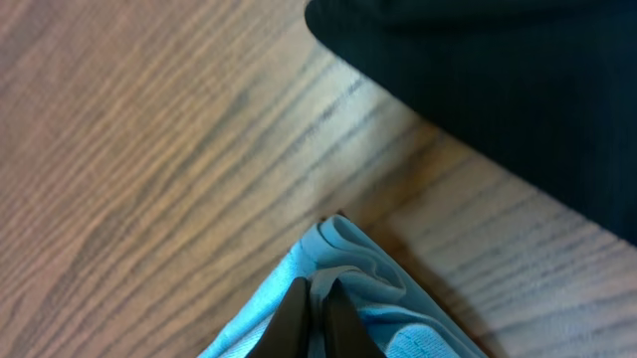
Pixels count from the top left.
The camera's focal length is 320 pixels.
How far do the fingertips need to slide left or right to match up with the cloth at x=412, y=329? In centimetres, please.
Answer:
right by 3.2
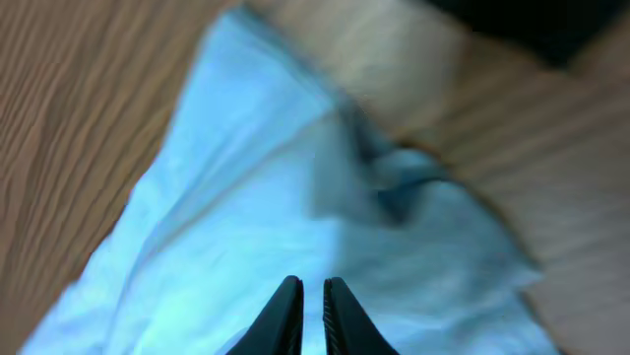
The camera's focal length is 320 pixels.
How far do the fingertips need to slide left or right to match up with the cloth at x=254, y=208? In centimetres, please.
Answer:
left by 2.7
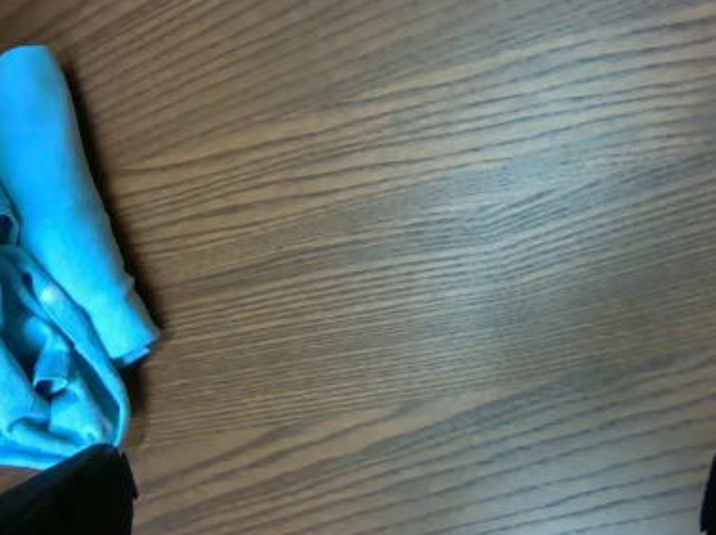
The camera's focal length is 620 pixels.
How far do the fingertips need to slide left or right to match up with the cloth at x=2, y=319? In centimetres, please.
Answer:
left by 21.4
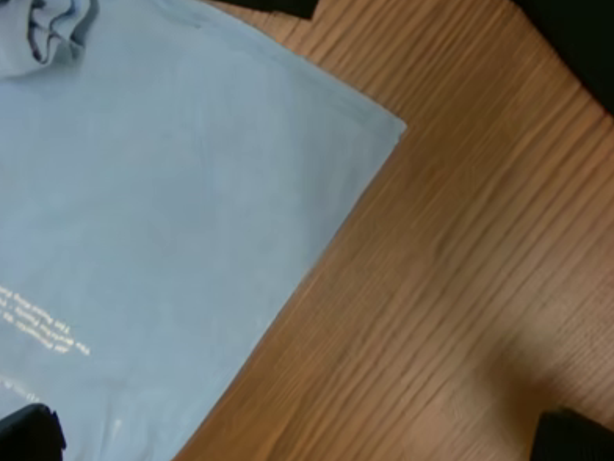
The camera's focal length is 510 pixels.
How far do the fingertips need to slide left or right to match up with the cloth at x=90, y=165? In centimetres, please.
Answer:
left by 14.4
